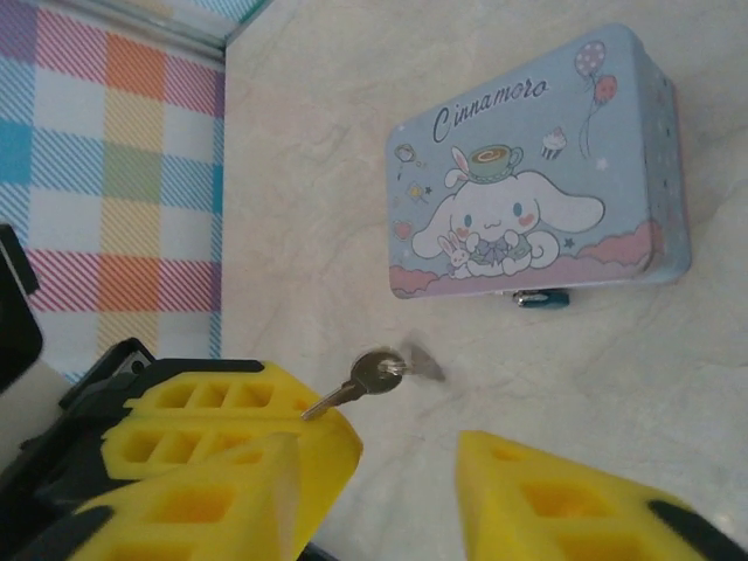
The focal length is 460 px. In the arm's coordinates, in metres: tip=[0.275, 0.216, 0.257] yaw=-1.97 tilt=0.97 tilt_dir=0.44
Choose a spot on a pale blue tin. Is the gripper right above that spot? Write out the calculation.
Pale blue tin: at (526, 175)
Where the gripper would land: (698, 376)
Offset right in the image ≈ -0.055 m
Offset up in the image ≈ 0.114 m
Image right, in the arm's axes = (cos(yaw), sin(yaw)) = (cos(-1.97), sin(-1.97)) = (-0.389, -0.921)
Image up, in the arm's axes = (-sin(yaw), cos(yaw)) = (0.921, -0.389)
Move = offset right × image right + offset up × image up = -0.055 × (-0.389, -0.921) + 0.114 × (0.921, -0.389) = (0.126, 0.006) m
Goal = tip + move = (0.275, 0.216) + (0.126, 0.006) = (0.401, 0.222) m
Length of the move = √(0.126² + 0.006²) = 0.126 m
Lined up (within 0.02 m)? 0.126 ≥ 0.02, so no
